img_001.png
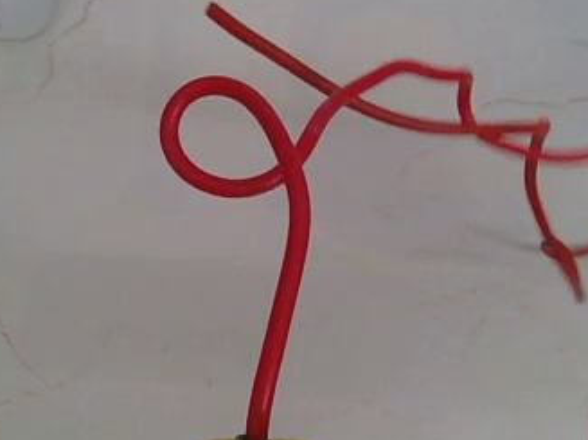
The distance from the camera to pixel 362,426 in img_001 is 276 millimeters.
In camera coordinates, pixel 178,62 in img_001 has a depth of 354 millimeters.
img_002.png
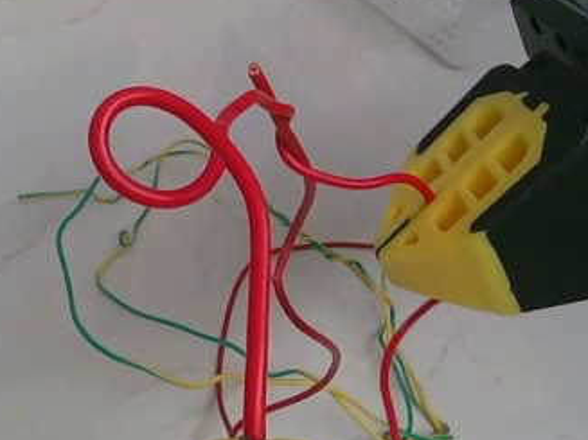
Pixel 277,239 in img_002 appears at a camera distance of 472 millimeters.
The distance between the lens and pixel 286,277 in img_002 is 453 millimeters.
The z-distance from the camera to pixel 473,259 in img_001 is 317 millimeters.
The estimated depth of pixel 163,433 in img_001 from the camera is 266 millimeters.
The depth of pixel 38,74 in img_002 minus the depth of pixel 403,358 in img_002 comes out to 109 millimeters.
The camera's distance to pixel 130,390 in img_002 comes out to 376 millimeters.
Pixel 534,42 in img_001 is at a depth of 385 millimeters.
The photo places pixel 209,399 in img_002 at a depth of 383 millimeters.
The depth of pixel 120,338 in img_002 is 397 millimeters.
